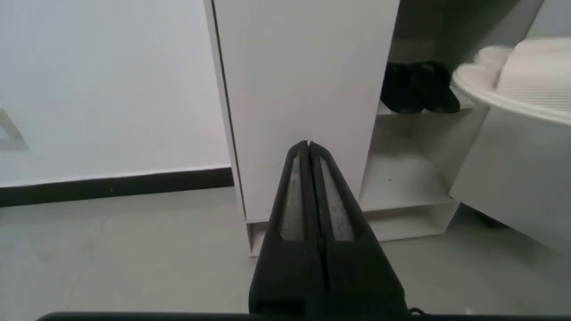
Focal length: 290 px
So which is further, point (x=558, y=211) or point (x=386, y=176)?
Point (x=386, y=176)
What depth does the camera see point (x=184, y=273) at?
705 millimetres
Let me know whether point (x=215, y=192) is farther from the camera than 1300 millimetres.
No
